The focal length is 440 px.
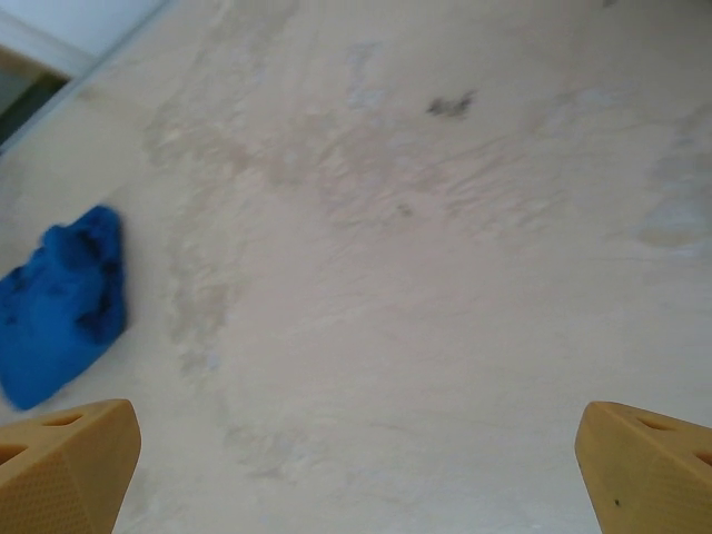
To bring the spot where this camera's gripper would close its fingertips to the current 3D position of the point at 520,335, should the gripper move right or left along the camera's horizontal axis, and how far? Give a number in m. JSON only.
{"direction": "right", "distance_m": 0.092}

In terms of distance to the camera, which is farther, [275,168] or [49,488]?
[275,168]

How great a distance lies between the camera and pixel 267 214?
365 mm

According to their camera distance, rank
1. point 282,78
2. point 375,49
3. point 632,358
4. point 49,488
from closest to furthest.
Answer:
1. point 49,488
2. point 632,358
3. point 375,49
4. point 282,78

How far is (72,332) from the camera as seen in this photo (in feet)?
1.352

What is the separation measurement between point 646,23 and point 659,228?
11.0 cm

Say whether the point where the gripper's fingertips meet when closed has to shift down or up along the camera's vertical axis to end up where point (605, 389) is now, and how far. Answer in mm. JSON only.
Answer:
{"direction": "down", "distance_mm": 29}

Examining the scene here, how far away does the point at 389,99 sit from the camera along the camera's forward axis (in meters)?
0.312

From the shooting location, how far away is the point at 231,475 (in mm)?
348

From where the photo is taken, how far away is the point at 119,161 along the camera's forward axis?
510 mm

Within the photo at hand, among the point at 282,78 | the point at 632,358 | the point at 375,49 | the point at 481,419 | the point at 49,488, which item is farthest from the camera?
the point at 282,78

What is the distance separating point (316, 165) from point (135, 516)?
14.45 inches

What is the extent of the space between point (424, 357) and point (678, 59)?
20.7 centimetres

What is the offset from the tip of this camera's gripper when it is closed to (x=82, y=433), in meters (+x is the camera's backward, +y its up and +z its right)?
(0.016, 0.004, -0.049)

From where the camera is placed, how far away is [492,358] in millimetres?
250

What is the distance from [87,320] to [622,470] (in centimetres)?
46.1

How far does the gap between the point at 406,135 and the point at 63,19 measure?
60.1 centimetres

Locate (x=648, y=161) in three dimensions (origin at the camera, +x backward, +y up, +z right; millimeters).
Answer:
(-220, 52, 149)

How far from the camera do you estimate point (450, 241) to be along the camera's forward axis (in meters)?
0.274

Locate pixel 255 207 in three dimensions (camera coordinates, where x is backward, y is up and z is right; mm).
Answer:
(-374, 48, -84)

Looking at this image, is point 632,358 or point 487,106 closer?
point 632,358

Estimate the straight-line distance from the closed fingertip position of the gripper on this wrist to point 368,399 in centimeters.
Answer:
20.4

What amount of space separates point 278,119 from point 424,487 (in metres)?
0.300

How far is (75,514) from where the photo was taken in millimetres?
76

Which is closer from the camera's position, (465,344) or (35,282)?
(465,344)

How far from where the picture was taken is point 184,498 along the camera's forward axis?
1.231 feet

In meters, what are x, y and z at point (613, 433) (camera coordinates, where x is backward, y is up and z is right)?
(-0.081, -0.032, 0.049)
